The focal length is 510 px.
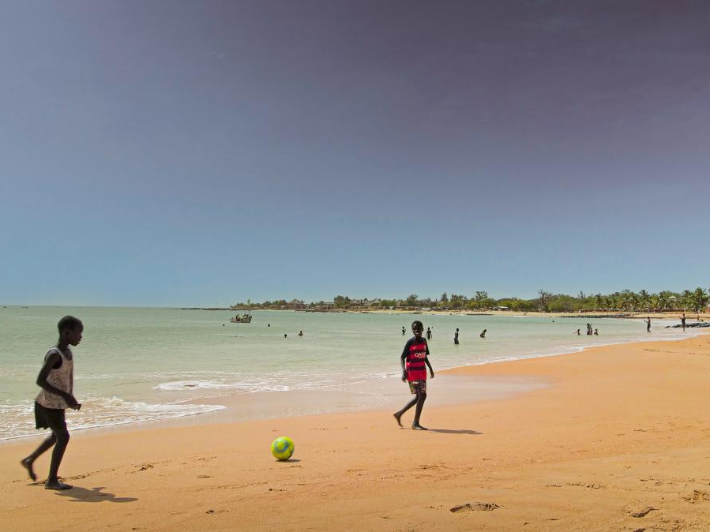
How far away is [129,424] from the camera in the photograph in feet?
36.0

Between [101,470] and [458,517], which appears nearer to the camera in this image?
[458,517]

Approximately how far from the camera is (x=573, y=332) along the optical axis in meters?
63.0

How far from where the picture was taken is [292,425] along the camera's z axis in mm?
9915

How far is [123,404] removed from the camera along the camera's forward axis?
13432mm

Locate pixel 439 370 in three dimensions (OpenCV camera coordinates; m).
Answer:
(3.49, 4.30, 20.50)

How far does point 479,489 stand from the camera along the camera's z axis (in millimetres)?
5261

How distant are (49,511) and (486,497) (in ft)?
14.4

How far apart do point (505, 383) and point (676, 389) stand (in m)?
4.99

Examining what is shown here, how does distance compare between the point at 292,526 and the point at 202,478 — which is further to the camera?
the point at 202,478

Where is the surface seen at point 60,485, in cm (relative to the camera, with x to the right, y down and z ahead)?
(-332, 250, 610)

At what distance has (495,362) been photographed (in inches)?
931

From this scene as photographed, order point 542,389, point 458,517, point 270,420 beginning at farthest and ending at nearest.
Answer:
point 542,389 > point 270,420 > point 458,517

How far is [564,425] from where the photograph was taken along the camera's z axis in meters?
8.89

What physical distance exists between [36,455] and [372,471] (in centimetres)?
390

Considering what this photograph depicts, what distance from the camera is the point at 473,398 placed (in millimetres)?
13167

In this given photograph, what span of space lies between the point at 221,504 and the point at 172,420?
6724 millimetres

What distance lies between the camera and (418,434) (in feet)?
28.2

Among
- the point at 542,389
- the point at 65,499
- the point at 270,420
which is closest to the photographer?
the point at 65,499

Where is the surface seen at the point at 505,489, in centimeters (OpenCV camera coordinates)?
(159, 236, 521)

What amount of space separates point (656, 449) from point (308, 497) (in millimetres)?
4909

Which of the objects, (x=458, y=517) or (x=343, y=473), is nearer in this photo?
(x=458, y=517)

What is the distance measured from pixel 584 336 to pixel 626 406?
4424 centimetres
